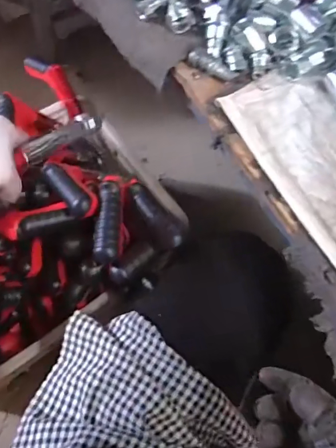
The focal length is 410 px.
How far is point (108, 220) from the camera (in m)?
0.52
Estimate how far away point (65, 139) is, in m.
0.49
